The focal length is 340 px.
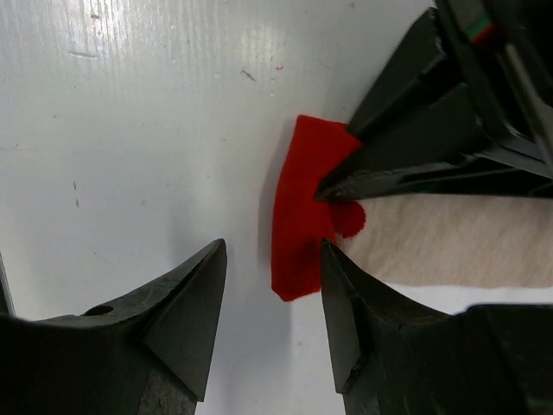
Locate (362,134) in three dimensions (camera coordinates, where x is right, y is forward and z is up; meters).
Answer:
(0.030, 0.130, 0.027)

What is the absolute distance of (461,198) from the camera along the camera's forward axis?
191 mm

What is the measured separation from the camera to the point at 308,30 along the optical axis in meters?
0.15

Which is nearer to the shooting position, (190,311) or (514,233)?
(190,311)

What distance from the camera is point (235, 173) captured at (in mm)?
159

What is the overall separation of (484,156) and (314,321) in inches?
5.34

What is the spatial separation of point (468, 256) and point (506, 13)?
0.16 m

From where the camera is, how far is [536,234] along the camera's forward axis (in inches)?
8.42

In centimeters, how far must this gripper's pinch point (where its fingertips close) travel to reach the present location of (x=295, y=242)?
1.1

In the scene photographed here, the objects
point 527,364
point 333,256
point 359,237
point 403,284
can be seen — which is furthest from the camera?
point 403,284

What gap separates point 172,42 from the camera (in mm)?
138

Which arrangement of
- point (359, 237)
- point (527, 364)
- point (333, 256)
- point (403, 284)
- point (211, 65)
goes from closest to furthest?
point (527, 364)
point (333, 256)
point (211, 65)
point (359, 237)
point (403, 284)

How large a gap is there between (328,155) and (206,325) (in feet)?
0.27

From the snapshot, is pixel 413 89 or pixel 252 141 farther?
pixel 252 141

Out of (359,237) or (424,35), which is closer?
(424,35)

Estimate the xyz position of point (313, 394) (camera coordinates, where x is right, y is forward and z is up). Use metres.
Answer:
(0.019, 0.210, -0.117)

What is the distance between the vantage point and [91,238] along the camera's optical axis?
0.15 m

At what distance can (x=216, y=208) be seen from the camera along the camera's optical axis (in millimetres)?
162

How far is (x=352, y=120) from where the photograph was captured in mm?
136

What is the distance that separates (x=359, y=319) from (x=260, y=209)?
10.0cm

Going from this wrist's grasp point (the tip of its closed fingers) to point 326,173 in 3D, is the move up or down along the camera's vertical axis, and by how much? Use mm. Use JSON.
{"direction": "up", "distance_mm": 32}

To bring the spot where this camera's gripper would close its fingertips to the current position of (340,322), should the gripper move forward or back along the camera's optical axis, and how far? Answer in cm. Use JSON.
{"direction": "back", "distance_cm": 5.4}

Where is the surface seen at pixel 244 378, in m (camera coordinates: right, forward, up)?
(-0.022, 0.194, -0.099)

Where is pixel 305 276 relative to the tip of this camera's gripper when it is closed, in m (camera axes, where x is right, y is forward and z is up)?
(0.015, 0.007, -0.014)

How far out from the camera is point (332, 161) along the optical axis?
141 mm

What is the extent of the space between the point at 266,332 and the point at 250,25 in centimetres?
15.4

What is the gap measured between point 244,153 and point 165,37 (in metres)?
0.06
